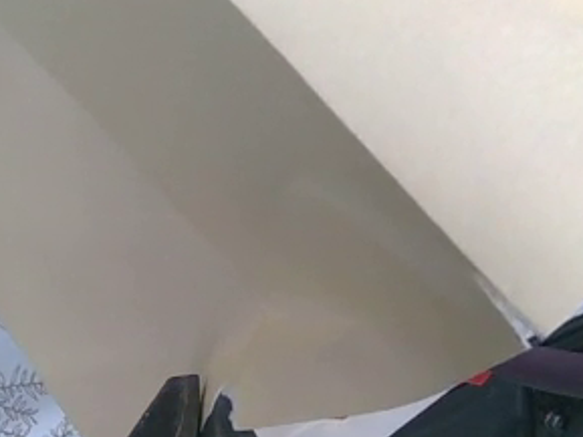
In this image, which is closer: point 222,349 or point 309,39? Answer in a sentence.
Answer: The nearer to the camera, of point 222,349 and point 309,39, is point 309,39.
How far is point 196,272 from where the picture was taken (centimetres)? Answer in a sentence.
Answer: From the viewpoint of this photo, point 196,272 is 13.4 cm away.
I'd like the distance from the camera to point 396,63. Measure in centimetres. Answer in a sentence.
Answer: Measured from the camera, point 396,63 is 10.8 cm away.
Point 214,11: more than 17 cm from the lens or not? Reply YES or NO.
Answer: NO
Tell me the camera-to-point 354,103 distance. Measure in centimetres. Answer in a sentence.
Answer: In this image, the depth of point 354,103 is roughly 10.6 cm.
